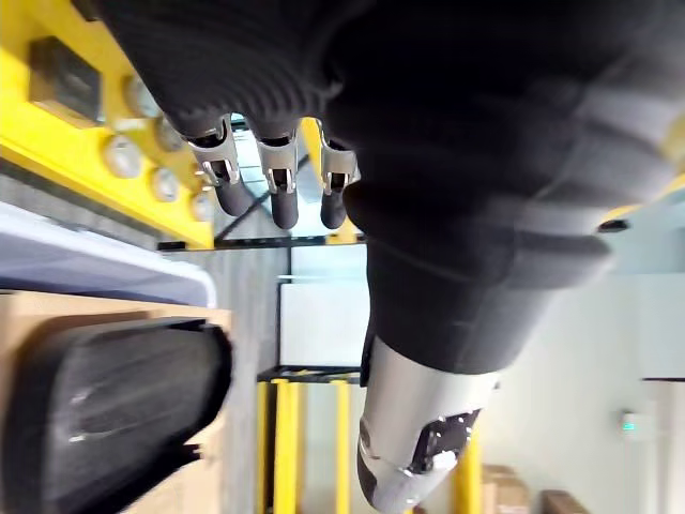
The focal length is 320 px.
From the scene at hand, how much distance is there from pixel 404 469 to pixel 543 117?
4.02 inches

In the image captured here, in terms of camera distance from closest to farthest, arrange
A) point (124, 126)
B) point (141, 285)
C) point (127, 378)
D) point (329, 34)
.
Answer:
point (329, 34) < point (127, 378) < point (141, 285) < point (124, 126)

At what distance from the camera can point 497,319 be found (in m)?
0.067

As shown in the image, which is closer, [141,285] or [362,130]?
[362,130]

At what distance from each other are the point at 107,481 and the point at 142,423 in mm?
46

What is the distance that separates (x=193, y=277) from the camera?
20.85 inches

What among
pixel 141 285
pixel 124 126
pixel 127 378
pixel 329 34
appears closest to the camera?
pixel 329 34

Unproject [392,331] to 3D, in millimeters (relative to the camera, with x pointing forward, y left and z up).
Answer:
(79, -10, -16)

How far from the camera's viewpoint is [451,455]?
3.79 inches

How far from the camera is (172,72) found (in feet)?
0.230

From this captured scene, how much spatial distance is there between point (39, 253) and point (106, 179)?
20.61 inches

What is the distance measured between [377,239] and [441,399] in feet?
0.151

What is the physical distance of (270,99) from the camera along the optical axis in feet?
0.248

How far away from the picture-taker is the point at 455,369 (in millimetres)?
77

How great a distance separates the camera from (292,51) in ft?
0.201

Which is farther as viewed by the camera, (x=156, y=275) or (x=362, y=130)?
(x=156, y=275)

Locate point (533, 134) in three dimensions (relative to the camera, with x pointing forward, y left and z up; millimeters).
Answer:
(50, -28, 21)

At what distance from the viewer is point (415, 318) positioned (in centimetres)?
7.3

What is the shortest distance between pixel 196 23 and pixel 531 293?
0.080 m

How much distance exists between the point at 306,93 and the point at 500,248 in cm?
5.2

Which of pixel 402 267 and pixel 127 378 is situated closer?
pixel 402 267

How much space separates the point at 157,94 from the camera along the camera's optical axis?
78 mm

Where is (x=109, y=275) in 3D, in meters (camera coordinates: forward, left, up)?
(0.390, 0.290, -0.009)
